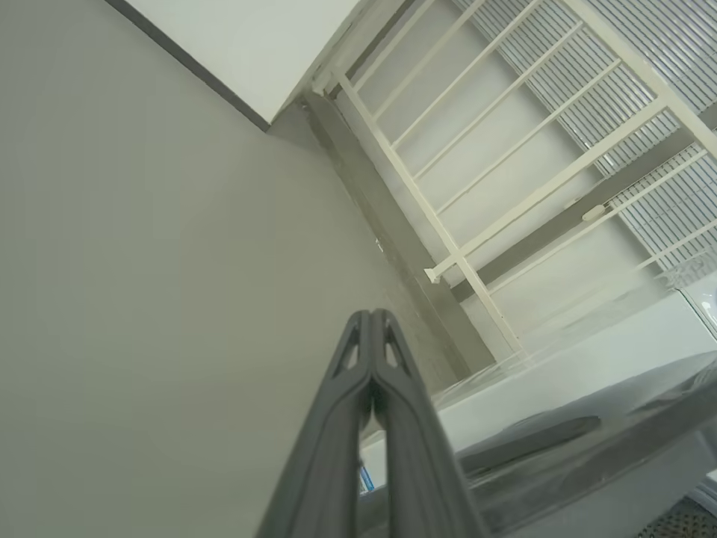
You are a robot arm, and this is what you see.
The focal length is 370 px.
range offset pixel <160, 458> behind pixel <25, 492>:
11.9 cm
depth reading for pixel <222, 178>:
96.3 cm
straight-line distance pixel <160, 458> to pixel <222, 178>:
67.1 cm
